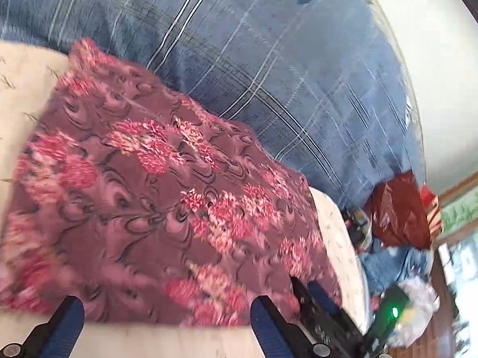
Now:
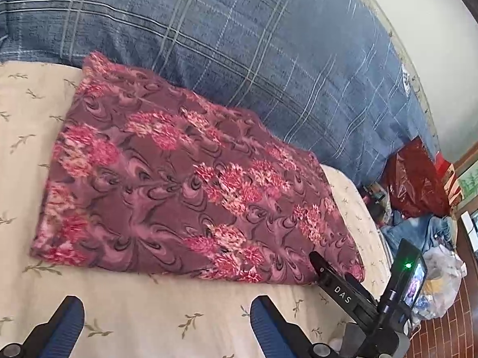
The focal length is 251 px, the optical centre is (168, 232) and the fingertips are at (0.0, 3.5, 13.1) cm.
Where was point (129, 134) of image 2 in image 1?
[112, 149]
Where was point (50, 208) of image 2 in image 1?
[9, 248]
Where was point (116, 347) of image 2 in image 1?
out of view
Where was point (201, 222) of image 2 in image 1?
[183, 262]
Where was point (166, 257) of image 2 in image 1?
[142, 308]
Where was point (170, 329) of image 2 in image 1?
out of view
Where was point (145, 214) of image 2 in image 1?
[121, 251]
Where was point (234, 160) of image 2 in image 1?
[227, 187]
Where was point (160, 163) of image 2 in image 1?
[144, 189]
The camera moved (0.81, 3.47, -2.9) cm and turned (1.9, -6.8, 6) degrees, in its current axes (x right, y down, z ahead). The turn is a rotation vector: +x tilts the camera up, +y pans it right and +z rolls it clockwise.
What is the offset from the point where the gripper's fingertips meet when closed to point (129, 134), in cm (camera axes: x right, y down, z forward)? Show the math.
Same point in image 1: (112, 149)
Lens distortion: too large to triangulate
Depth by eye ≈ 20.2 cm
Right of the camera ≈ -3.3 cm
Down from the camera ≈ -8.4 cm
From the fingertips = (right, down, depth) - fingertips = (-3.3, -8.4, 20.2) - (0.0, 3.5, 13.1) = (-3.3, -11.9, 7.1) cm
Between the fingers? no
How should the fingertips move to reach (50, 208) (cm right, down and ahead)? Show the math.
Same point in image 1: (9, 248)
Lens distortion: too large to triangulate
Depth by eye ≈ 14.5 cm
Right of the camera ≈ -7.4 cm
Down from the camera ≈ -1.5 cm
From the fingertips = (right, down, depth) - fingertips = (-7.4, -1.5, 14.5) - (0.0, 3.5, 13.1) = (-7.4, -5.0, 1.4) cm
Between the fingers? no
